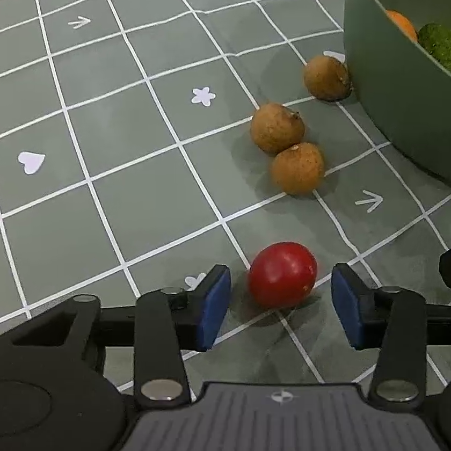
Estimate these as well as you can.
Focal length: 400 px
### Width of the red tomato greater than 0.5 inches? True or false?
true

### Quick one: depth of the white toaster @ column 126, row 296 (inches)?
not in frame

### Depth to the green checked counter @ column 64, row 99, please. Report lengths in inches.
around 7.8 inches

